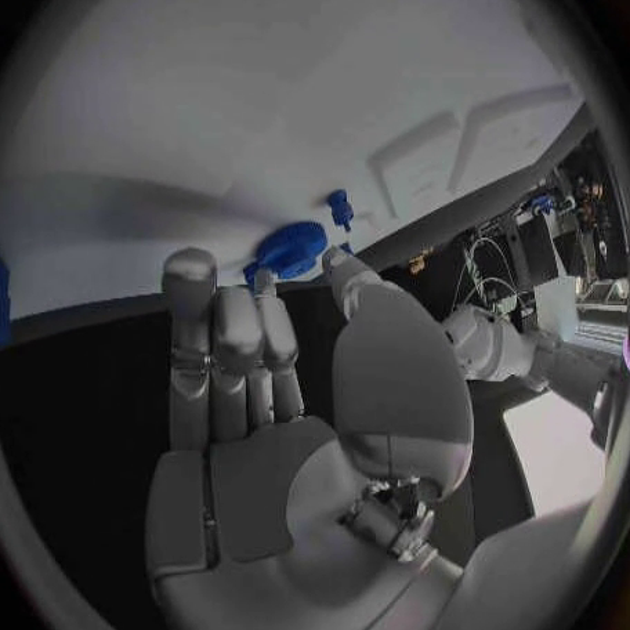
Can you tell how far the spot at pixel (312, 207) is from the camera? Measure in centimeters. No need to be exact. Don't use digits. twelve centimetres
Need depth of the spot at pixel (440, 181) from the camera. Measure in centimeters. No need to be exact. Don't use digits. twelve centimetres
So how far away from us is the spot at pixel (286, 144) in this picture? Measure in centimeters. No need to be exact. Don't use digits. six centimetres
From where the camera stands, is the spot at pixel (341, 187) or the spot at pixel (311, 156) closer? the spot at pixel (311, 156)
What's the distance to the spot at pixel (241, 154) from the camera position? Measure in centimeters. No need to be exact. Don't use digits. six centimetres
